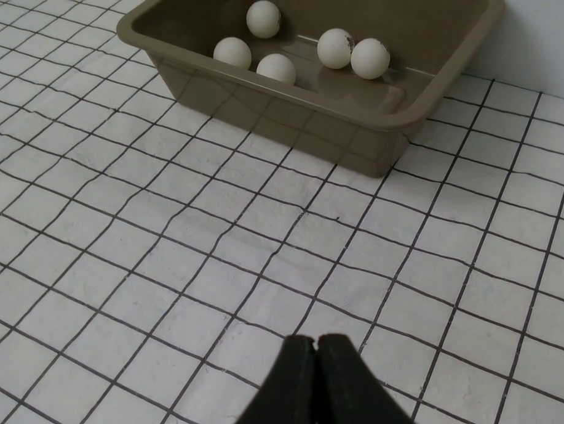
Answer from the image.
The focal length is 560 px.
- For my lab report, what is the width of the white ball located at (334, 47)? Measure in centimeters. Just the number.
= 4
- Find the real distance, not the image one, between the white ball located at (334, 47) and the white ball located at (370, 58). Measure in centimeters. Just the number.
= 4
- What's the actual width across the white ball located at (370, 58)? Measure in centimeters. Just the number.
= 4
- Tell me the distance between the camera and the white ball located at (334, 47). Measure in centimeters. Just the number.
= 59
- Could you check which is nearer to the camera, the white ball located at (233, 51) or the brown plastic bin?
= brown plastic bin
